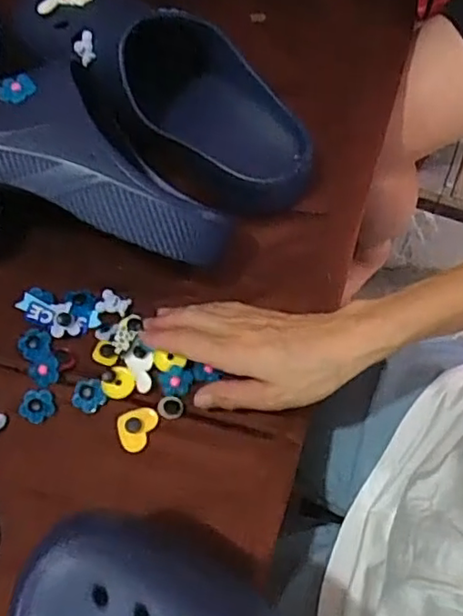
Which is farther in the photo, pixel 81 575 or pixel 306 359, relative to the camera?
pixel 306 359

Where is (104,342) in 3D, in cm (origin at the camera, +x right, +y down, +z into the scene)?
(-9.7, 2.7, 48.4)

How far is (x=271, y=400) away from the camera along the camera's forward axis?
1.359 ft

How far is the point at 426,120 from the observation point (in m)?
0.685

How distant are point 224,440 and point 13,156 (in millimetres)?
246

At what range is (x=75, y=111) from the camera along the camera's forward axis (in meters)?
0.452

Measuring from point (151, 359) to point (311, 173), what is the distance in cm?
20.0

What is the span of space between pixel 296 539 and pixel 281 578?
1.80 inches

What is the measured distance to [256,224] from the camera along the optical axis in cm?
53.3

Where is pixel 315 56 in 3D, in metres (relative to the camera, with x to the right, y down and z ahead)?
(0.084, -0.249, 0.623)

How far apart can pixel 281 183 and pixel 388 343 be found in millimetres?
179

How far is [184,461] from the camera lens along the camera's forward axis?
1.492 ft

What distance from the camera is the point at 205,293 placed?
0.513 metres

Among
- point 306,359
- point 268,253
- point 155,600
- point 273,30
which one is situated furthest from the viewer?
point 273,30

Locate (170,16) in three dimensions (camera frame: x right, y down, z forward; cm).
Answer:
(-4.7, -23.2, 51.2)

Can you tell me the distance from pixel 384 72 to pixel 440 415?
34.5cm

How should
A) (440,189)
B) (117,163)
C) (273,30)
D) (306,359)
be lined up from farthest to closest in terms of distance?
(440,189) > (273,30) > (117,163) > (306,359)

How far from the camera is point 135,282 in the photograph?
1.715 ft

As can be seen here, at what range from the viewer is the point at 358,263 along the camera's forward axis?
3.457 ft

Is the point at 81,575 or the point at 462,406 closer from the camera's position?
the point at 81,575

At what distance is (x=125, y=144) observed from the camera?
52.5cm

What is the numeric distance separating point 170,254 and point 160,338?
60 millimetres
